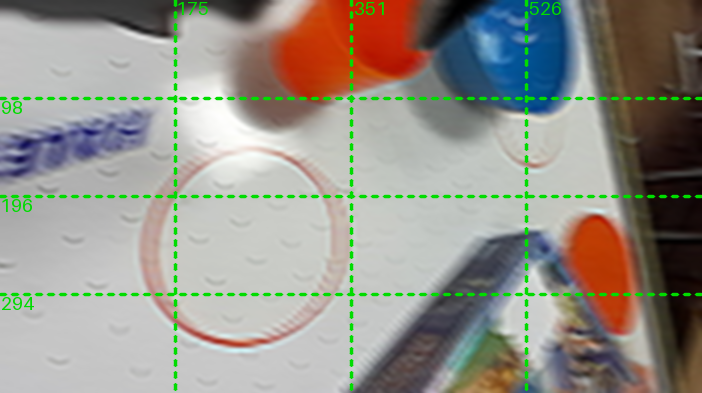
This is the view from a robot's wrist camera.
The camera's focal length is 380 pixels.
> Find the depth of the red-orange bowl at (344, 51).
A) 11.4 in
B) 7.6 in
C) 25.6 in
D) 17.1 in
B
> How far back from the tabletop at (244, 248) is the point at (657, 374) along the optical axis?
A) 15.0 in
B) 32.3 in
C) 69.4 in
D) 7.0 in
A
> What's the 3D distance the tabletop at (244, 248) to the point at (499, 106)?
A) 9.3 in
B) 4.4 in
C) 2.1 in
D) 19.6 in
A
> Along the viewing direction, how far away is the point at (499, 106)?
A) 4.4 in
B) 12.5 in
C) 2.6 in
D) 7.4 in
B
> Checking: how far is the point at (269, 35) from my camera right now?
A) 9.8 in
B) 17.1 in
A
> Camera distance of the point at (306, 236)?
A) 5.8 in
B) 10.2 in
B
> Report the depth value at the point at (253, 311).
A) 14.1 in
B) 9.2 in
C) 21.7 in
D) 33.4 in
B
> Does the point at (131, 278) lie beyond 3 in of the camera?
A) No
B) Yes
B
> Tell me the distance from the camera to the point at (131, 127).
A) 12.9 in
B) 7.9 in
B
